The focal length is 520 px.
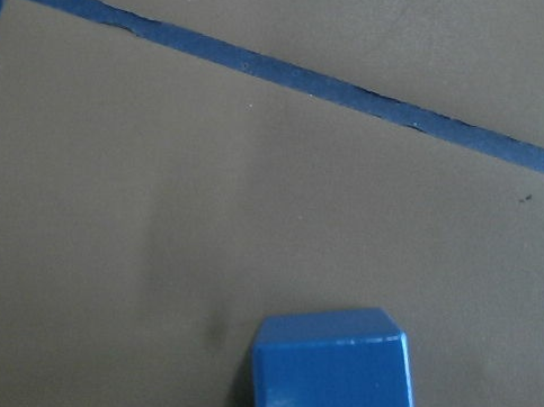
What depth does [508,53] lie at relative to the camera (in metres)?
0.22

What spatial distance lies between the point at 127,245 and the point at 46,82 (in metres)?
0.08

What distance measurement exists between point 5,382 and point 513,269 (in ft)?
0.70

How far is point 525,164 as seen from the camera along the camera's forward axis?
21.5 cm

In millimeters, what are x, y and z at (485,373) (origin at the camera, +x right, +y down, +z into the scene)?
(88, 70, 213)

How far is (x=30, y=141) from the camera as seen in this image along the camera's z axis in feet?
0.73

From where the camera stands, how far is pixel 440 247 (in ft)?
0.71

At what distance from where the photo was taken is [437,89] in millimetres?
217

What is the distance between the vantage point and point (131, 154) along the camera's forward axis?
8.70 inches

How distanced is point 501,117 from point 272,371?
0.463 feet

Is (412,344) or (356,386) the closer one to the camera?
(356,386)

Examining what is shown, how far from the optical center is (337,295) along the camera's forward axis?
21.6cm

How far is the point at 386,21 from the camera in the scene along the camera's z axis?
21.8cm

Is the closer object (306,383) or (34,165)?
(306,383)

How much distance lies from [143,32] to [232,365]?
5.73 inches

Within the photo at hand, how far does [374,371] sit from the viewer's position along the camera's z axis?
163mm

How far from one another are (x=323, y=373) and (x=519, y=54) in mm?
156

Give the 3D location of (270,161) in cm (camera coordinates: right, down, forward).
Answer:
(0.0, -1.8, 21.9)

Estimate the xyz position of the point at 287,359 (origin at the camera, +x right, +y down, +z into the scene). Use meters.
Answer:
(0.005, 0.049, 0.165)

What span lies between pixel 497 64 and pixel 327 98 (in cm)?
7.4
